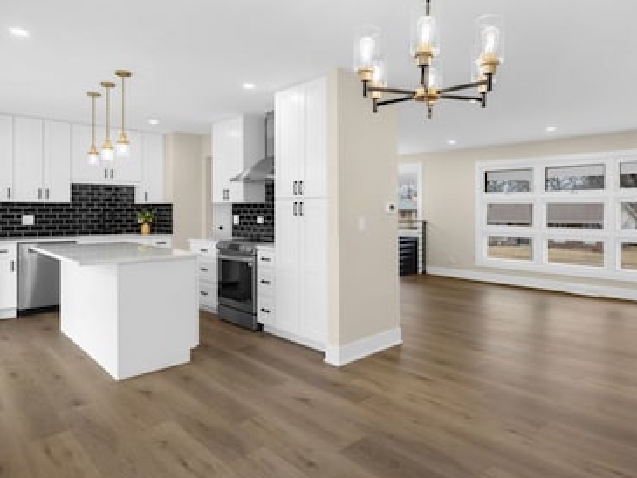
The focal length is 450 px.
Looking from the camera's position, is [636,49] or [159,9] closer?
[159,9]

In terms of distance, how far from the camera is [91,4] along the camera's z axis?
8.22 ft

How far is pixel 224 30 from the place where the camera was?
113 inches

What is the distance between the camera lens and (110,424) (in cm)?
279

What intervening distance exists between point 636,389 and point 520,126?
12.9 feet

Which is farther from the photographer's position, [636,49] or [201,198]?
[201,198]

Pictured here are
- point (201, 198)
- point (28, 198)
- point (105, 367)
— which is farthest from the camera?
point (201, 198)

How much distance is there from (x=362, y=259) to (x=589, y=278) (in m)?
4.80

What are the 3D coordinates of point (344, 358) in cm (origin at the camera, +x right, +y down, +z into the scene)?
(22, 97, 377)

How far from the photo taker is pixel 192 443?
2.57m

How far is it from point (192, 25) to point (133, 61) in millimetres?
961

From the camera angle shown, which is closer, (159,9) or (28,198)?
(159,9)

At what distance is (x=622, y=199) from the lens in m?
6.47

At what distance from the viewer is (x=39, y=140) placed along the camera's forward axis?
5.64 m

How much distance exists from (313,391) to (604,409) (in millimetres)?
1915

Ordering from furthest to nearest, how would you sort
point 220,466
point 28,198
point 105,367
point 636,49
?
1. point 28,198
2. point 105,367
3. point 636,49
4. point 220,466

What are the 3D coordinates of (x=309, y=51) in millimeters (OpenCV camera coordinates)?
(-63, -1417, 3242)

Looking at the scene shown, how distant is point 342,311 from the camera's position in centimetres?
376

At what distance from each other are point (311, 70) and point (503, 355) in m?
3.01

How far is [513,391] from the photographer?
3215mm

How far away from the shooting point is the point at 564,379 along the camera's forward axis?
11.2ft

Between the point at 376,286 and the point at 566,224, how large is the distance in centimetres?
473

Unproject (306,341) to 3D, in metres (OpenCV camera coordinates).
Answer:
(-0.10, 0.92, 4.19)
